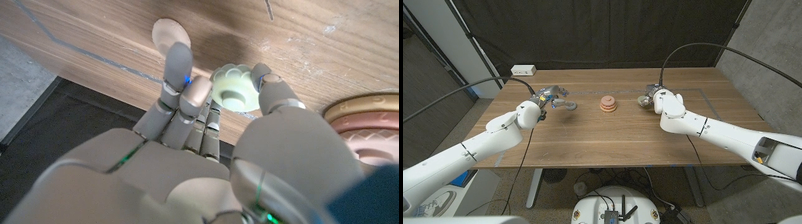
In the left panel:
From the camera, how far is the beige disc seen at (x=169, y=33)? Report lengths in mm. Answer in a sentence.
Measured from the camera, the beige disc seen at (x=169, y=33) is 162 mm away.
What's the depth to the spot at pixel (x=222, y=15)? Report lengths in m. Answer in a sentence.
The estimated depth of the spot at pixel (x=222, y=15) from the camera is 0.141 m.
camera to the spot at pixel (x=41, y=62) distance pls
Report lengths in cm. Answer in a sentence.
The spot at pixel (x=41, y=62) sits 45.5 cm from the camera.
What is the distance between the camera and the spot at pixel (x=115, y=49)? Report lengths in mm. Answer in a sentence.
The camera is separated from the spot at pixel (x=115, y=49) by 253 mm.
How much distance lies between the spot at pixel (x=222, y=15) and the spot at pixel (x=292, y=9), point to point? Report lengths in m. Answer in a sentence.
The direct distance between the spot at pixel (x=222, y=15) and the spot at pixel (x=292, y=9) works out to 0.061 m.
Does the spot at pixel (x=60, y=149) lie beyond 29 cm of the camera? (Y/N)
Y.
